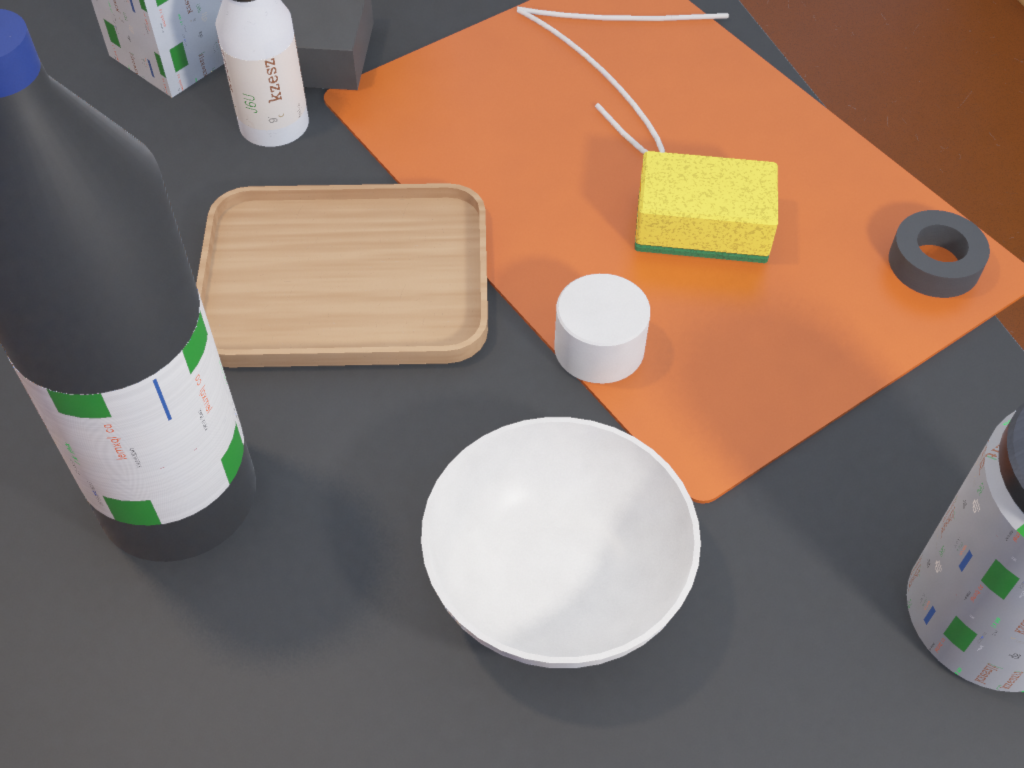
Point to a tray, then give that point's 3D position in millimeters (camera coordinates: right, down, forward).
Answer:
(345, 275), at (-105, -69, 762)

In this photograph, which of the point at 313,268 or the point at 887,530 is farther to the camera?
the point at 313,268

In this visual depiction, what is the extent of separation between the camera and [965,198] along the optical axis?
6.616 ft

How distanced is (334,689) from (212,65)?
491mm

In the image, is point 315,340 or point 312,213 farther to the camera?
point 312,213

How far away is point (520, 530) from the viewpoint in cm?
65.6

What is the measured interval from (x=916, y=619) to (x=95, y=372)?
1.373 ft

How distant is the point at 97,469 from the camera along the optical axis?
0.576 meters

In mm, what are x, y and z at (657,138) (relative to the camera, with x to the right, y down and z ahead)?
(101, -170, 836)

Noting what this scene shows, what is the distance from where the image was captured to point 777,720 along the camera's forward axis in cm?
59.9

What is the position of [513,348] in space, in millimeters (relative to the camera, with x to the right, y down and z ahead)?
(1, -22, 736)

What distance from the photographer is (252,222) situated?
0.788 metres

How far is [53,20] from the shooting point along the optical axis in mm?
919

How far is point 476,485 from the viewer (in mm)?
648

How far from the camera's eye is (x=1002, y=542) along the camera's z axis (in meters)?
0.524

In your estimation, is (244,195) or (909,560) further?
(244,195)

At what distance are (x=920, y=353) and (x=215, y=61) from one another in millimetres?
535

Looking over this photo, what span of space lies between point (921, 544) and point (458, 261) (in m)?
0.326
